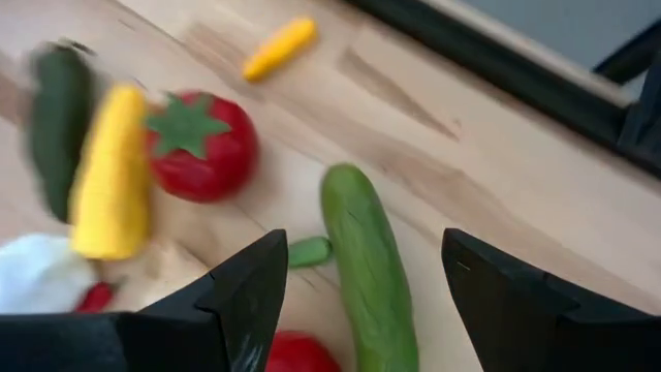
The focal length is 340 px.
### Suppose the camera were aimed squarely at the red tomato at (201, 155). Which way, right or left, should it pan to center the green cucumber at (368, 257)?
Right.

### Should a gripper that must stay clear of the green cucumber at (368, 257) avoid moving left from the red tomato at (201, 155), as seen by the camera?
No.

